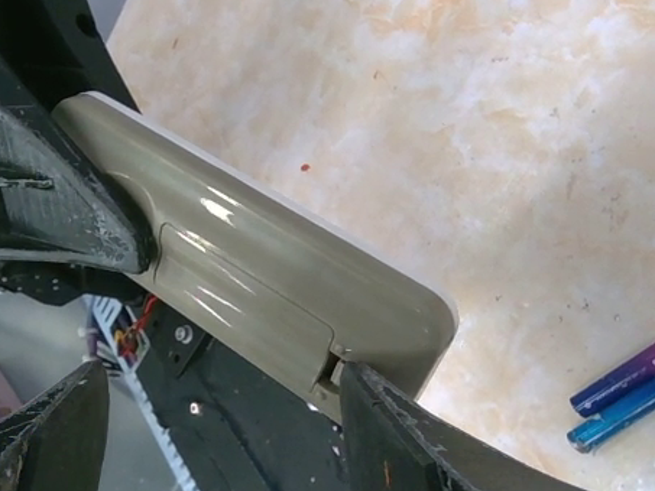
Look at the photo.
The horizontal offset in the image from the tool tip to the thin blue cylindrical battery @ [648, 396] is 6 inches right.
